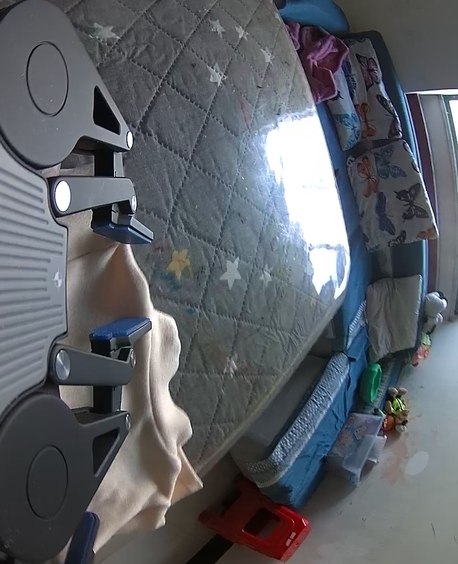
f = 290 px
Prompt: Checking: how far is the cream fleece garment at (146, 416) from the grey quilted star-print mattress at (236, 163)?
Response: 0.23 m.

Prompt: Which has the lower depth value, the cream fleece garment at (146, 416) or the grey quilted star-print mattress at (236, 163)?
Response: The cream fleece garment.

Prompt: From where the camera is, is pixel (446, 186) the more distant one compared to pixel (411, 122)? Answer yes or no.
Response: Yes.

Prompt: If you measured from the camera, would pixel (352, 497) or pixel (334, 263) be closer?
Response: Pixel (334, 263).

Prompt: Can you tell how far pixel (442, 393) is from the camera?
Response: 1.68 m.

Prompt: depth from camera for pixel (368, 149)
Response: 1.37 m.

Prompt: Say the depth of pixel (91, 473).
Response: 0.06 m.

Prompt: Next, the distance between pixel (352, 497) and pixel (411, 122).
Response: 2.36 m.

